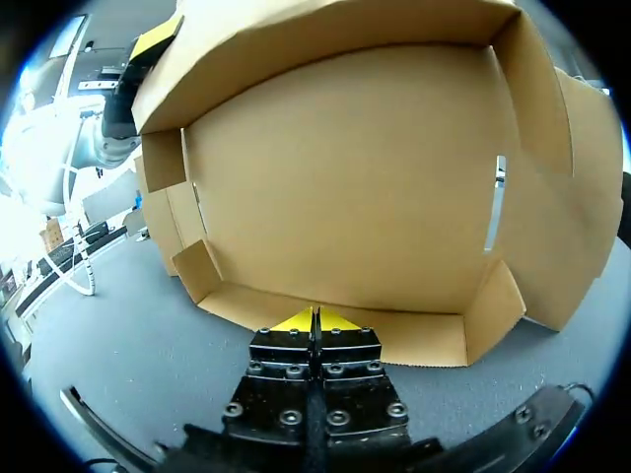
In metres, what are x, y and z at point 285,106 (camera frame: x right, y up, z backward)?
(-0.016, 0.064, -0.088)

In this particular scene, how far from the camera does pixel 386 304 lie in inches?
4.49

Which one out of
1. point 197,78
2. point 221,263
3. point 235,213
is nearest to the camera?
point 197,78

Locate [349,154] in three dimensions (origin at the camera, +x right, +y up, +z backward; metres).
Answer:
(0.014, 0.037, -0.087)

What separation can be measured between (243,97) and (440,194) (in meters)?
0.115

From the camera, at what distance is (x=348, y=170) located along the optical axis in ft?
0.297

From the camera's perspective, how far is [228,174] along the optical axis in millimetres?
122

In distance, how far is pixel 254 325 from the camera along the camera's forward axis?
0.121m

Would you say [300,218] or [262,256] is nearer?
[300,218]

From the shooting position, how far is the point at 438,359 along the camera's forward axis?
7.8cm

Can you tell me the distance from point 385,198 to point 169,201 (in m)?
0.188

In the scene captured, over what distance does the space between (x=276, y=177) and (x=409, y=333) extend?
0.112m

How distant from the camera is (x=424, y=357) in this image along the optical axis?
0.268 ft

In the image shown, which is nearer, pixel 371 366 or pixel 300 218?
pixel 371 366

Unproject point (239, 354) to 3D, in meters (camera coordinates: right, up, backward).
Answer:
(-0.044, -0.066, -0.097)

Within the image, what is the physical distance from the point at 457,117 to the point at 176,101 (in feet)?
0.444

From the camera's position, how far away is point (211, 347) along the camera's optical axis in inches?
3.98

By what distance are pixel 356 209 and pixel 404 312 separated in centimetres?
6.9

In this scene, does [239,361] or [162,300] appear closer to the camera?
[239,361]

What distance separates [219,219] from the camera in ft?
0.473

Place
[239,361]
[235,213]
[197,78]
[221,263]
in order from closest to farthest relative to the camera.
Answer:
1. [197,78]
2. [239,361]
3. [235,213]
4. [221,263]

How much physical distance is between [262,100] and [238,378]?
14.5cm

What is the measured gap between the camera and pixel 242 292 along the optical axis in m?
0.158
